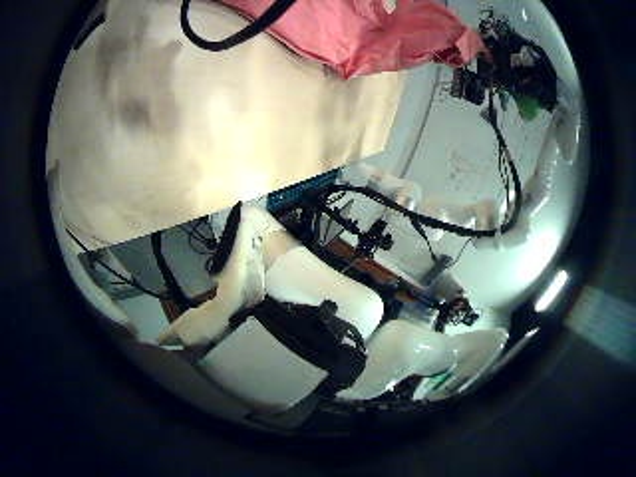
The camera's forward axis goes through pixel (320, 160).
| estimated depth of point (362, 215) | 1.564 m. |
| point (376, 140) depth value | 0.692 m. |
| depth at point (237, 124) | 0.184 m. |
